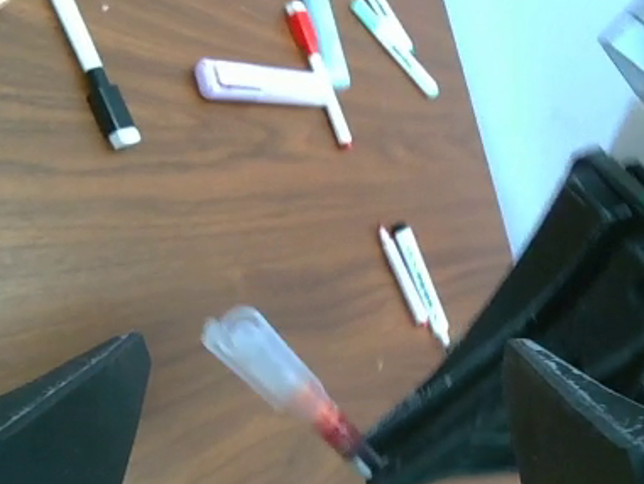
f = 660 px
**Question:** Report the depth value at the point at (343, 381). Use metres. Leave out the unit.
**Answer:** 0.426

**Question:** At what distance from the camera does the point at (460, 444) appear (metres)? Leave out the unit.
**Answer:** 0.212

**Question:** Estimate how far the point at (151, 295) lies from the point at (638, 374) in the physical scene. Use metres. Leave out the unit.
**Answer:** 0.228

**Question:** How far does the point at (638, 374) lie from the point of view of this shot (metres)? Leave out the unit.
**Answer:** 0.191

